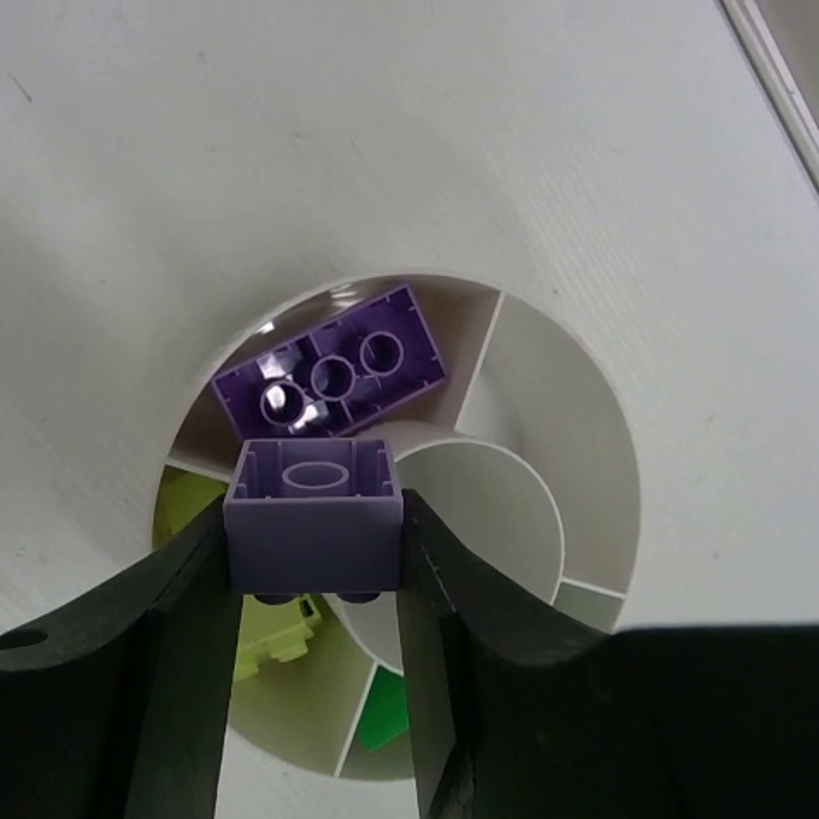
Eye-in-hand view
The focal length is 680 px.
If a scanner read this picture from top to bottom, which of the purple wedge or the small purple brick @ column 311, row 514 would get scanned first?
the purple wedge
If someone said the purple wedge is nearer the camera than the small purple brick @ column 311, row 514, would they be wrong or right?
wrong
